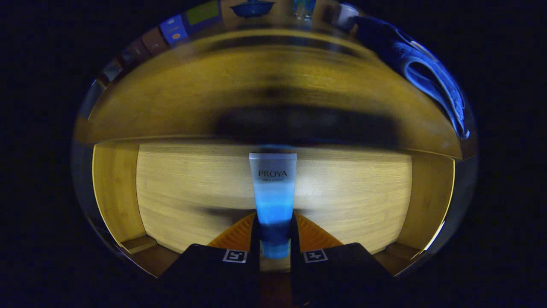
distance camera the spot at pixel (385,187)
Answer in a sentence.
From where the picture was taken, the spot at pixel (385,187) is about 13.4 centimetres away.

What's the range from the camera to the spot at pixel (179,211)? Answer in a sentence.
The range from the camera to the spot at pixel (179,211) is 14.0 centimetres.

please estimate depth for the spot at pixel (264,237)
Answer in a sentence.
In this image, the depth of the spot at pixel (264,237) is roughly 11.9 centimetres.

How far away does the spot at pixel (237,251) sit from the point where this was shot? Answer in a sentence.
The estimated depth of the spot at pixel (237,251) from the camera is 6.3 centimetres.

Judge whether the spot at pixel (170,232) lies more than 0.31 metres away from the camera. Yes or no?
no

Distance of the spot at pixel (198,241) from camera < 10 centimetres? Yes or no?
no

